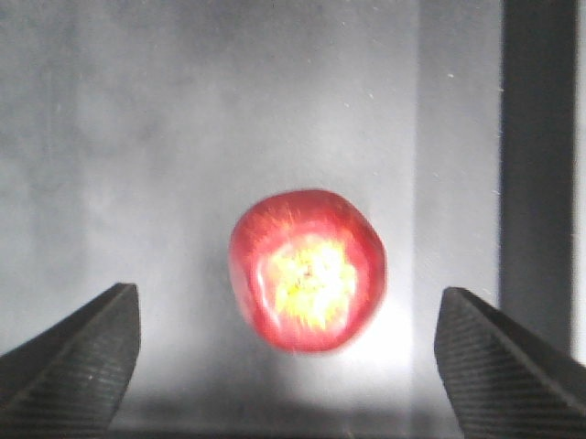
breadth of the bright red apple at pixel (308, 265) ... 66 mm.
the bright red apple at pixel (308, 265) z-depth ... 181 mm.
